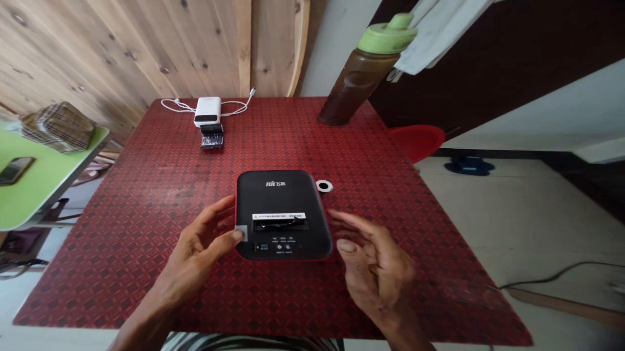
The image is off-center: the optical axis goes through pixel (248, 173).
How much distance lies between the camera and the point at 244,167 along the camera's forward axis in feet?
1.23

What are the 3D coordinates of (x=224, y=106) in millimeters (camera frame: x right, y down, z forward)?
(-79, -293, 515)

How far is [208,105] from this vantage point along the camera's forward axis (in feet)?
1.52

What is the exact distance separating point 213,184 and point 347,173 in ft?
1.02

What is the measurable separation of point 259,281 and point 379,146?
0.48 m

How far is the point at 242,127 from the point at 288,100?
0.711 feet

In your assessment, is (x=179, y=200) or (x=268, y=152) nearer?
(x=179, y=200)

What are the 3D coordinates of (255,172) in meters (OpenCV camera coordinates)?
(0.011, -0.002, 0.249)

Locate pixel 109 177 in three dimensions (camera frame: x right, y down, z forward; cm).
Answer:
(-33.2, 1.2, 37.5)

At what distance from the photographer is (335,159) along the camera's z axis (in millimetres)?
386

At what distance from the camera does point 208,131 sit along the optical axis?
42.6cm

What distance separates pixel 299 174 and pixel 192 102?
0.52 m

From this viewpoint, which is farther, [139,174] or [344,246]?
[139,174]

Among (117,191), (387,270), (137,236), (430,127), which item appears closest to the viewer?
(387,270)

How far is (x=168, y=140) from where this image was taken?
43.6cm

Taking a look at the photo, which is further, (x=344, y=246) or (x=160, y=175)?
(x=160, y=175)

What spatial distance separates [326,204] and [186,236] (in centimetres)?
26.9

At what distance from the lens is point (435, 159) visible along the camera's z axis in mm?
1345

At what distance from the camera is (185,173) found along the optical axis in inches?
14.67

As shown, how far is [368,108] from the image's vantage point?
0.49 m

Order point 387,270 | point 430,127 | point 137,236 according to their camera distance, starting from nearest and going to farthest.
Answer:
1. point 387,270
2. point 137,236
3. point 430,127

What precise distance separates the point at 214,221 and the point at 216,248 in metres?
0.09

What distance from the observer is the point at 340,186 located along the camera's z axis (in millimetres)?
344
